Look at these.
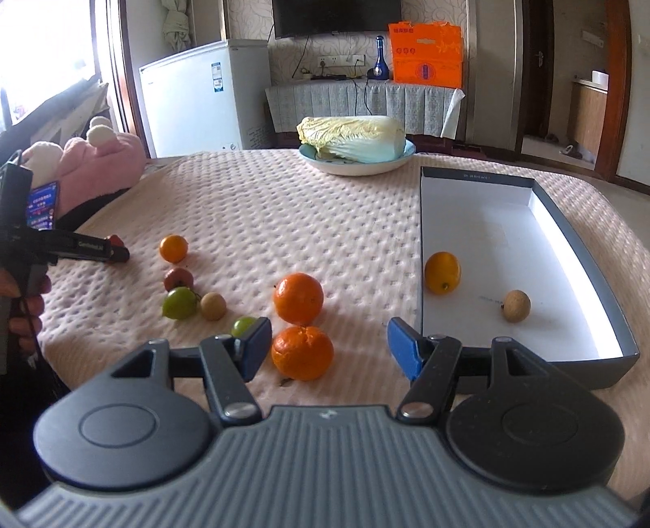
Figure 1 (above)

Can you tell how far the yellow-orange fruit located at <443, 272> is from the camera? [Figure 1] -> 22.9 cm
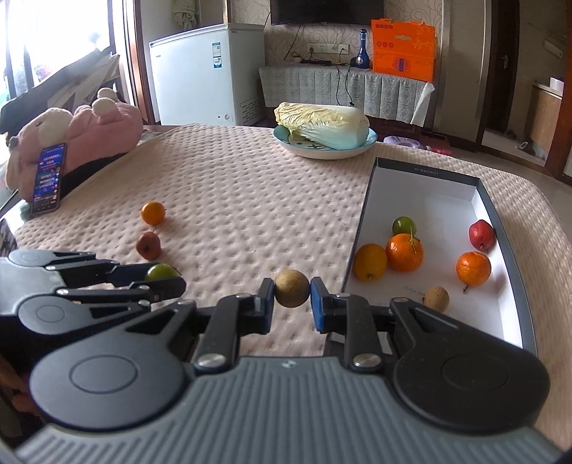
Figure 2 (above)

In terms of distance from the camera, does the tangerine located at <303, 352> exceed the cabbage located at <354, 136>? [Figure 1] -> no
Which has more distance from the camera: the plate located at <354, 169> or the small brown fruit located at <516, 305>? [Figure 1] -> the plate
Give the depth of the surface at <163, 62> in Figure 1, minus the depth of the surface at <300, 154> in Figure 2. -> 105.1 cm
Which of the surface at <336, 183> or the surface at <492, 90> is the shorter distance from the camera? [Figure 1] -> the surface at <336, 183>
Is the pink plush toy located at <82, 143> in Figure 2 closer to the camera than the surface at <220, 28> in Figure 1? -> yes
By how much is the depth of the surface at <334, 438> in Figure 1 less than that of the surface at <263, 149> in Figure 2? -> 46.5 cm
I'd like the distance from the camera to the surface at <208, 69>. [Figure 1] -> 150.8 cm
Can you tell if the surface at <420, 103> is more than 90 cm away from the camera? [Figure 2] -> yes
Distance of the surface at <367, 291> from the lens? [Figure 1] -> 25.8 cm
